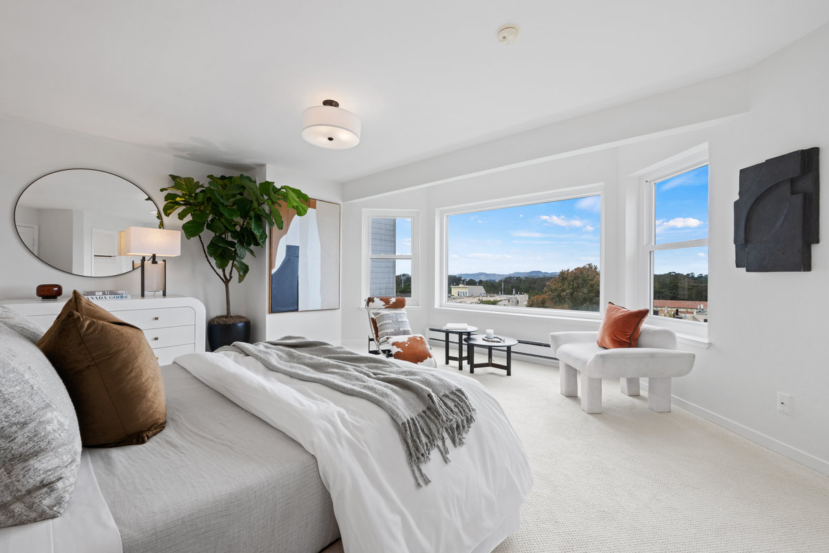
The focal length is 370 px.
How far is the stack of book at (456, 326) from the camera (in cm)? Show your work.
Opposite edges: (443, 327), (468, 327)
Physical span: about 30.3 cm
Span in the image = 468 - 443 = 25 px
Depth = focal length * physical span / span in the image = 370 * 30.3 / 25 = 448.4 cm
